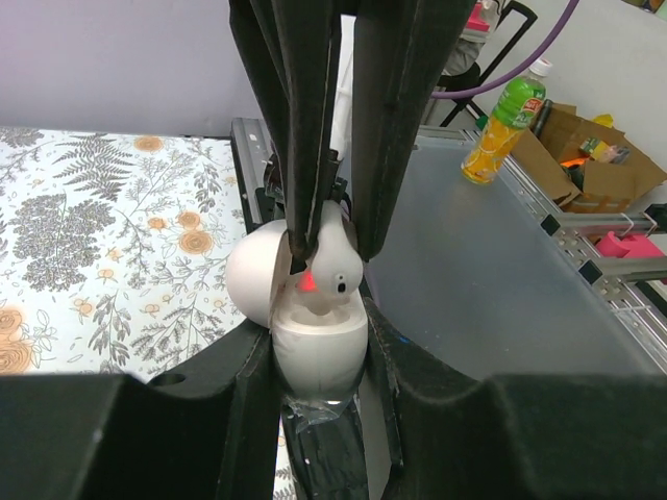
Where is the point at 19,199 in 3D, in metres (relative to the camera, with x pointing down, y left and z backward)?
(-0.065, 0.365, -0.481)

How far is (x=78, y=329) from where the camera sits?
1.277 ft

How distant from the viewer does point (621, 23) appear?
1950 millimetres

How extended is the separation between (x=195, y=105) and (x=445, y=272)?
47.3 cm

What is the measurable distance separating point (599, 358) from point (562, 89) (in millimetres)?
2218

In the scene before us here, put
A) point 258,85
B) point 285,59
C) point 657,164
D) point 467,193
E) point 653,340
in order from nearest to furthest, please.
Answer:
point 285,59, point 258,85, point 653,340, point 467,193, point 657,164

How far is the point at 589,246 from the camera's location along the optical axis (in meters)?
0.70

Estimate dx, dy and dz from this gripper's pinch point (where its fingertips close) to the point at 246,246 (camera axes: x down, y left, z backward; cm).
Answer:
(-2.0, 1.8, 4.8)

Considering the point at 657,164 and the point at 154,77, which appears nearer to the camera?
the point at 154,77

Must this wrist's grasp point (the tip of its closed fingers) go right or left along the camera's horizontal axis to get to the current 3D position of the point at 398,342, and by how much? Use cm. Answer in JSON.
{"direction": "right", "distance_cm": 1.9}

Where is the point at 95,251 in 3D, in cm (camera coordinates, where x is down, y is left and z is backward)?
(-0.3, 25.8, -45.6)

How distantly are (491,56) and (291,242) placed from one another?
81.35 inches

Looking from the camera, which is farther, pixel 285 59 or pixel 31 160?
pixel 31 160

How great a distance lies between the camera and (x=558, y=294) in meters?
0.60

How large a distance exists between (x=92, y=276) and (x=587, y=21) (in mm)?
2598

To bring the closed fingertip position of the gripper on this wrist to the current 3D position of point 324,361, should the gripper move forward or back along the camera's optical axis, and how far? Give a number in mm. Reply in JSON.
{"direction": "back", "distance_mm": 57}

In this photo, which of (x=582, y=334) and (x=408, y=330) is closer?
(x=408, y=330)

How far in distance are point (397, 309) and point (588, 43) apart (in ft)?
7.68

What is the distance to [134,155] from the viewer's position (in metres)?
0.58

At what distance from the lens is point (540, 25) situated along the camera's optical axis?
6.658ft

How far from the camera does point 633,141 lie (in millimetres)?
1966

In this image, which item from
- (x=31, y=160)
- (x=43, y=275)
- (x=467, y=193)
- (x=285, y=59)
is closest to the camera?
(x=285, y=59)

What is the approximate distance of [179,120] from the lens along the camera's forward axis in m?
0.67

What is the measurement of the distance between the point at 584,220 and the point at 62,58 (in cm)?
87.0

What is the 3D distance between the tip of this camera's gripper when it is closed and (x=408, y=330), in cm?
35.7

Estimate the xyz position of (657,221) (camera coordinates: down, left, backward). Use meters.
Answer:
(-0.062, -0.639, -0.777)

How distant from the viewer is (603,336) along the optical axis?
21.96 inches
